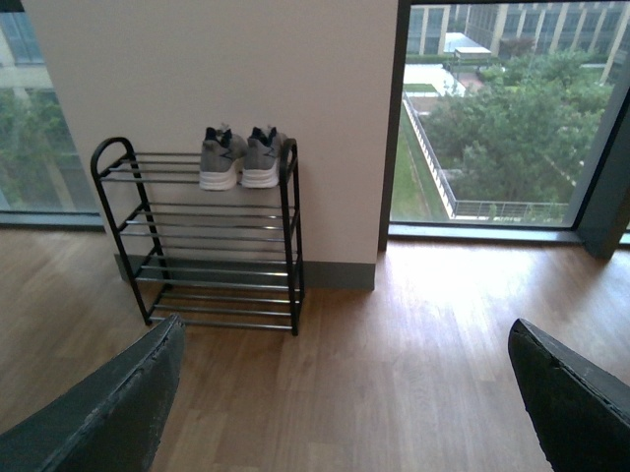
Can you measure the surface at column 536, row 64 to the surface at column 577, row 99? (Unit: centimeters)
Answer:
About 19.5 cm
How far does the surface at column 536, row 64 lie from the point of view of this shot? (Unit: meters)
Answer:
About 1.245 m
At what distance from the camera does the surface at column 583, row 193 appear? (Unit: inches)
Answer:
About 59.0 in
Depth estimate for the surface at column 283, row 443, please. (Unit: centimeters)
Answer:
About 89.3 cm
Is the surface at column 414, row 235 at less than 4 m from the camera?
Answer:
Yes
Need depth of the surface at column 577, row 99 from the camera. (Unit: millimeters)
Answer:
About 1294 mm
